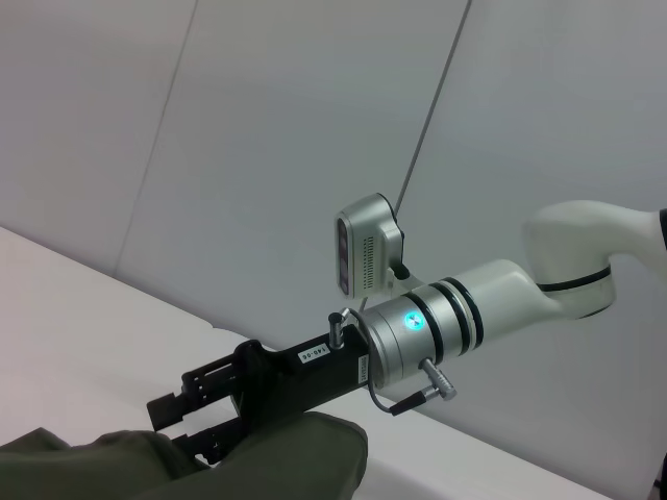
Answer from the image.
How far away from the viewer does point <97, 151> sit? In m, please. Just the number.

0.985

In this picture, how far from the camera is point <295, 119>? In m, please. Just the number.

0.885

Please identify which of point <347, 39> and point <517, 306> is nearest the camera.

point <517, 306>

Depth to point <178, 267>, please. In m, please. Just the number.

0.946

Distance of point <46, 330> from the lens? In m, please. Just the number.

0.667

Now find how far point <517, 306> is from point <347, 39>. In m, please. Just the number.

0.513

